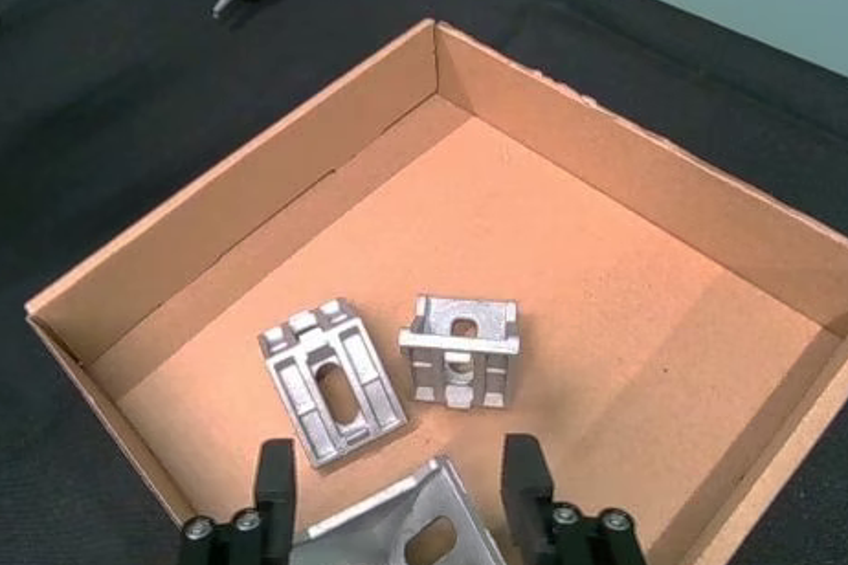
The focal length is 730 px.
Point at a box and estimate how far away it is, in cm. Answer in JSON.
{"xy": [703, 325], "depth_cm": 25.1}
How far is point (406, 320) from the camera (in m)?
0.267
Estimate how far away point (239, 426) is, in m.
0.249
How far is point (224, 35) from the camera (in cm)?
39.0
